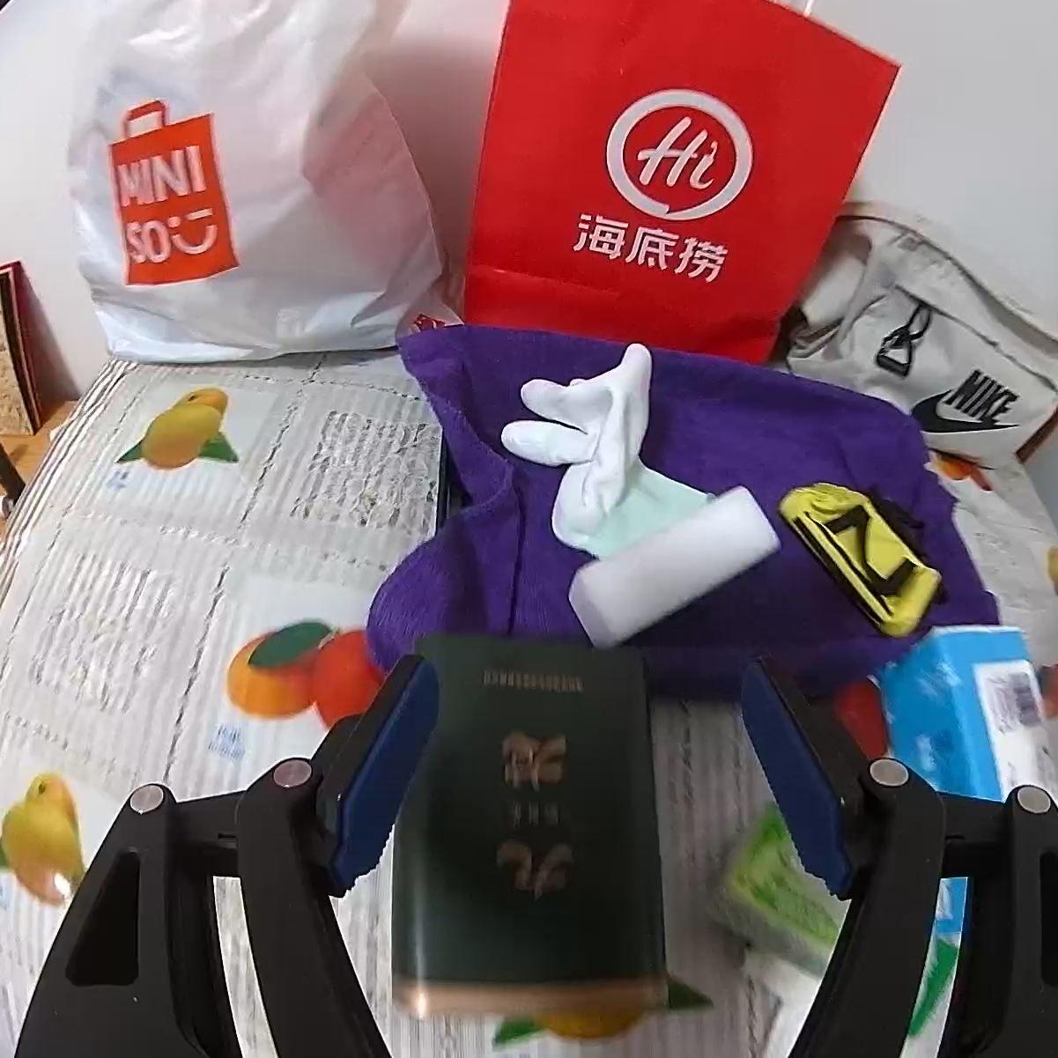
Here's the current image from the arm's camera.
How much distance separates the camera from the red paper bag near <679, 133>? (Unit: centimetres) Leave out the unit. 24.8
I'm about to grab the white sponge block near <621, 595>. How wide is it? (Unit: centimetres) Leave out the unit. 3.0
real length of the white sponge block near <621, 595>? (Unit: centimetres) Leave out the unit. 8.6
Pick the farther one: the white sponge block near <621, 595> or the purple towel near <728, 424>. purple towel
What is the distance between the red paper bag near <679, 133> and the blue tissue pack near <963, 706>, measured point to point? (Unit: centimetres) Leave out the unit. 33.7
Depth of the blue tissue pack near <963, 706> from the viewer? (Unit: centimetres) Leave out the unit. 20.1
